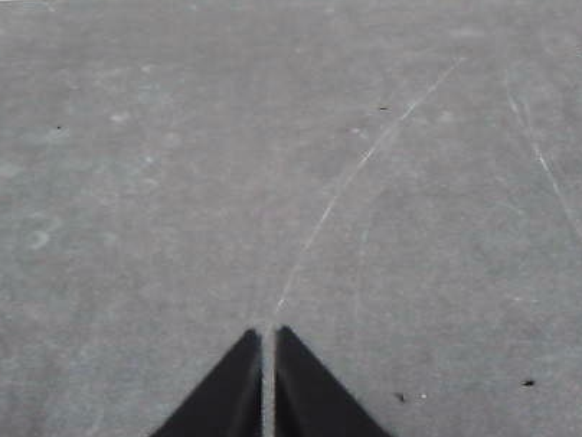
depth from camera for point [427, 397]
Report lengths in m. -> 0.263 metres.
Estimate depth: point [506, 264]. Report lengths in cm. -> 32.9 centimetres.
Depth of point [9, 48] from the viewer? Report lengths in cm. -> 55.1 centimetres.
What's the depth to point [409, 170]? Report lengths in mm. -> 398 millimetres.
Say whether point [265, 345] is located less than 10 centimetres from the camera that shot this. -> Nope.
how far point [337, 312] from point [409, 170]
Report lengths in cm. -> 13.2 centimetres.
